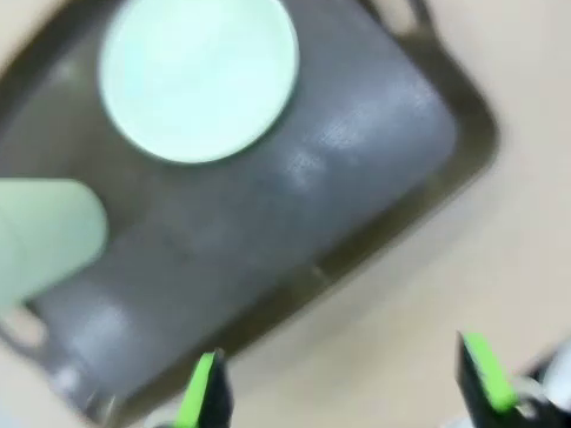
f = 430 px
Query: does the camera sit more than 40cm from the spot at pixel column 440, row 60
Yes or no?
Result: no
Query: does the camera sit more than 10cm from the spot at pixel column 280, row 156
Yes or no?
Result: yes
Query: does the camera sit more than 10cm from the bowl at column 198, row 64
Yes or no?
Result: yes
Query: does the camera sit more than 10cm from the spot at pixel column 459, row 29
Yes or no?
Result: yes
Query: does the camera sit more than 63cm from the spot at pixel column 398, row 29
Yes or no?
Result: no
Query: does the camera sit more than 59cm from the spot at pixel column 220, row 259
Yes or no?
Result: no
